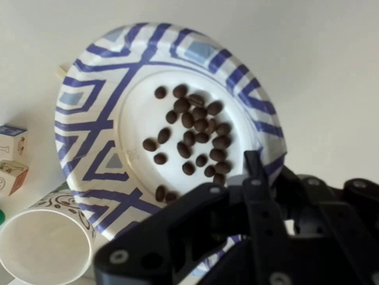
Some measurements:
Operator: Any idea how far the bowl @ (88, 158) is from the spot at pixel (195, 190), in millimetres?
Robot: 118 millimetres
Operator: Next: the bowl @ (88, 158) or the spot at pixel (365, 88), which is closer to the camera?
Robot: The bowl @ (88, 158)
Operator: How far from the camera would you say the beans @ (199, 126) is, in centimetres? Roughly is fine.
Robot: 20 centimetres
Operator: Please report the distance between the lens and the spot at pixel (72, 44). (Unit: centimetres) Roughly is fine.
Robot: 35 centimetres
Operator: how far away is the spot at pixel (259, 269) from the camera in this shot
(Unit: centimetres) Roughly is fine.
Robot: 7 centimetres
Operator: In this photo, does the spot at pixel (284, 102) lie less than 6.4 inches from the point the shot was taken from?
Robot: No
